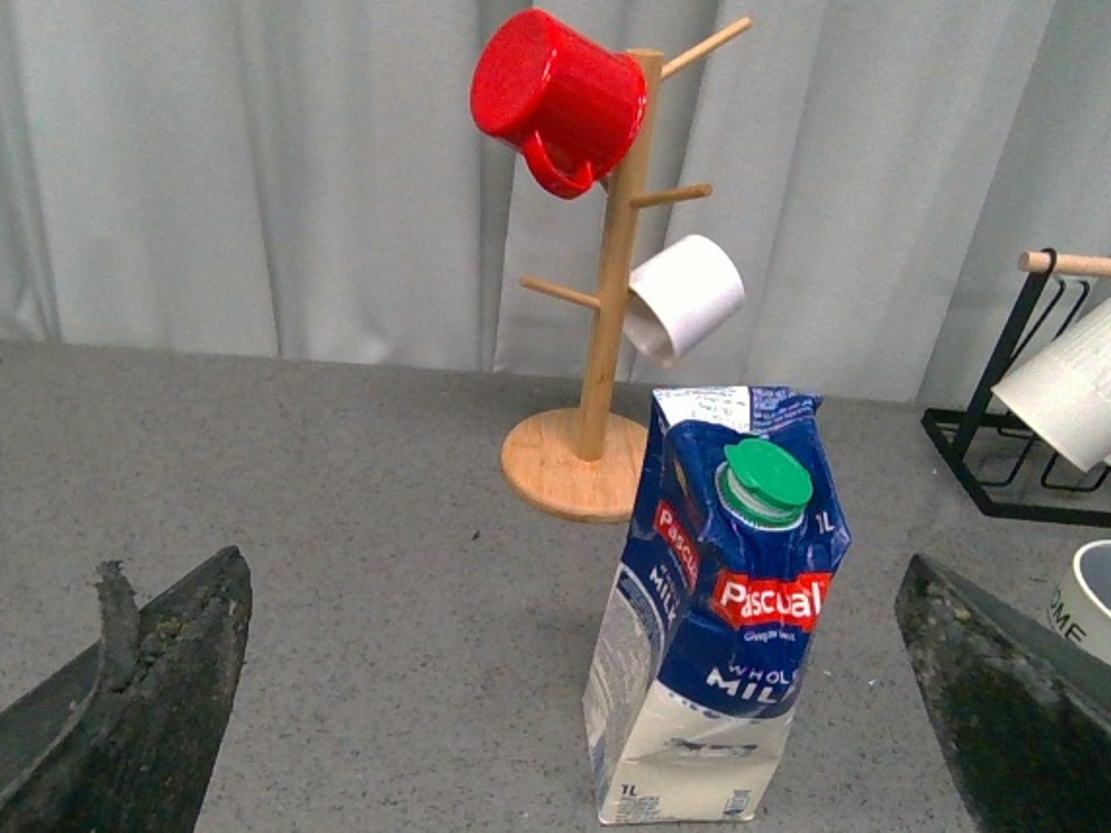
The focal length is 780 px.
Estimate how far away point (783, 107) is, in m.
0.57
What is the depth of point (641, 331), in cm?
56.6
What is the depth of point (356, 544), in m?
0.51
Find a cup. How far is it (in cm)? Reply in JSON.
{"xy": [688, 288], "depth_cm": 50.8}
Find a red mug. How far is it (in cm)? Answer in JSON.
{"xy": [560, 98], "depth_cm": 38.8}
